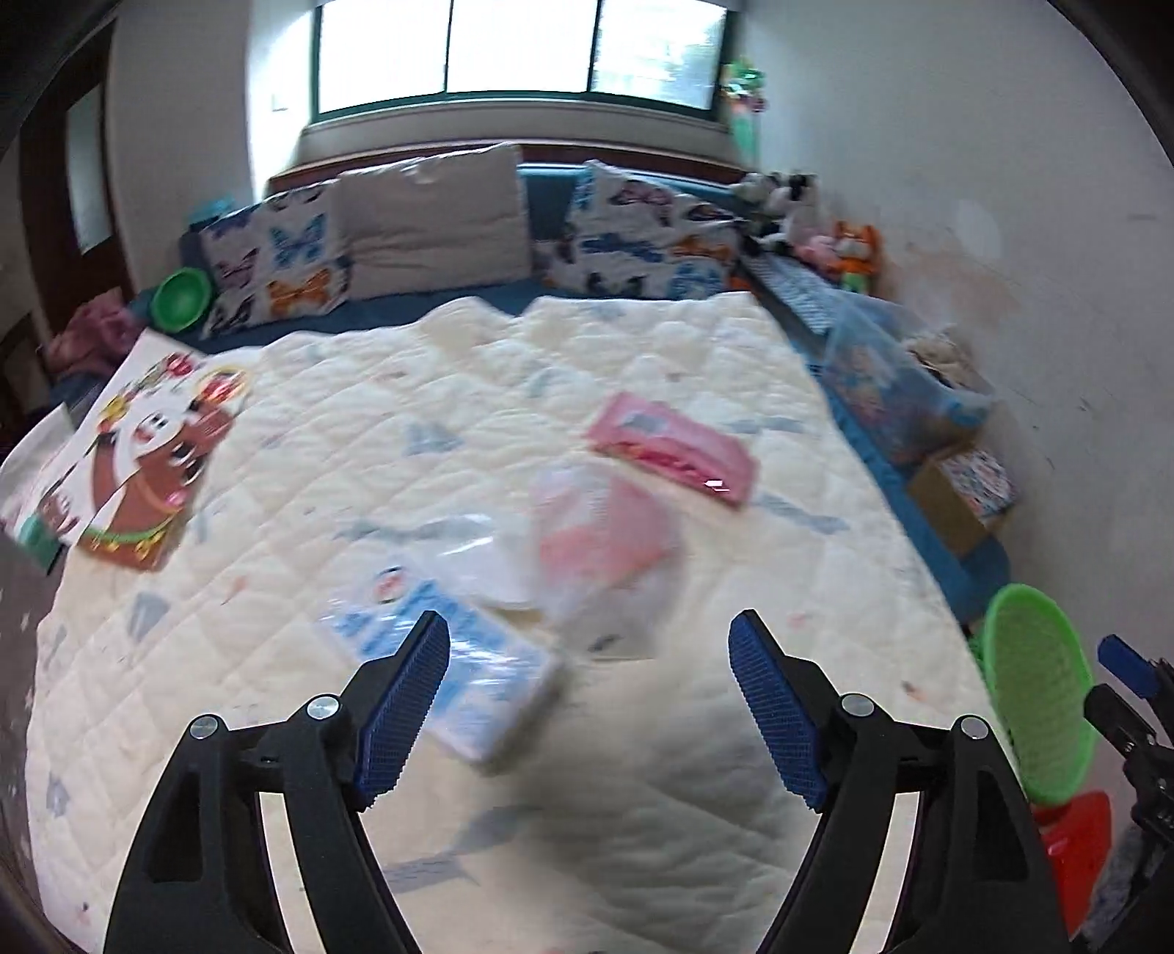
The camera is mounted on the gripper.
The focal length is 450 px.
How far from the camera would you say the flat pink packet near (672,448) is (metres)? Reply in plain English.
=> The z-distance from the camera to the flat pink packet near (672,448) is 0.320 metres.
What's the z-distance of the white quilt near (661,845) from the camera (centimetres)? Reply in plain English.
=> From where the picture was taken, the white quilt near (661,845) is about 17.3 centimetres away.
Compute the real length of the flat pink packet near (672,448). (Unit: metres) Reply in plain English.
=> End to end, the flat pink packet near (672,448) spans about 0.127 metres.
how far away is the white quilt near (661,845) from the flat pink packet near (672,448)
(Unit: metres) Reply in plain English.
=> Taking depth into account, the flat pink packet near (672,448) and the white quilt near (661,845) are 0.254 metres apart.
